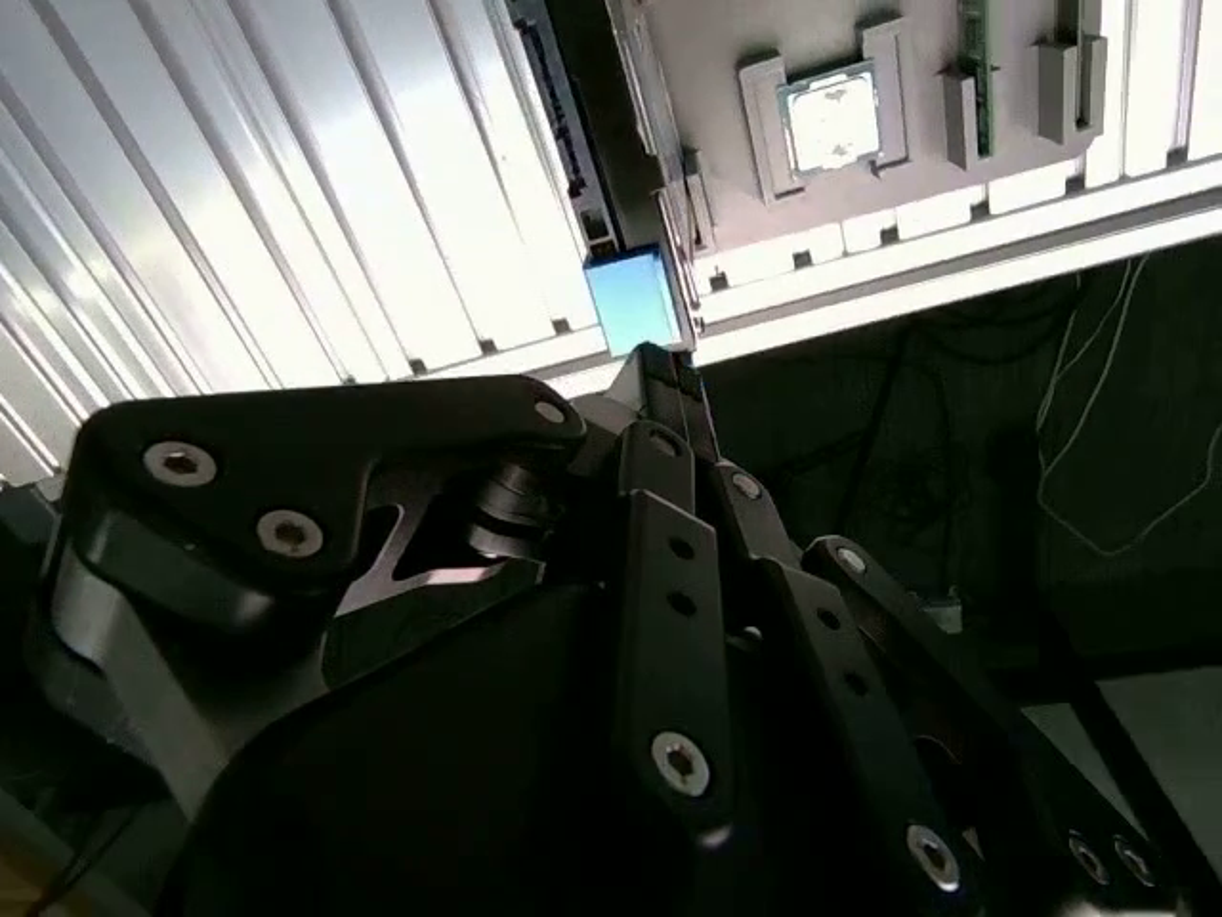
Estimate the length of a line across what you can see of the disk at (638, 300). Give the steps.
Actual size ≈ 2.1 cm
Edge pixels: (596, 312), (671, 292)
Apparent size = √((671 - 596)² + (312 - 292)²) = 78 px
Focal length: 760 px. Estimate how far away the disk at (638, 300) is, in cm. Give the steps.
Distance from the camera = focal length × actual size / apparent size = 760 × 2.1 / 78 = 20.5 cm
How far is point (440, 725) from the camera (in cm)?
6.7
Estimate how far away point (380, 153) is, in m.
0.337
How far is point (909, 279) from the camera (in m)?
0.356
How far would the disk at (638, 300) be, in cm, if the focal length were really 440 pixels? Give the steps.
Distance from the camera = focal length × actual size / apparent size = 440 × 2.1 / 78 = 11.8 cm
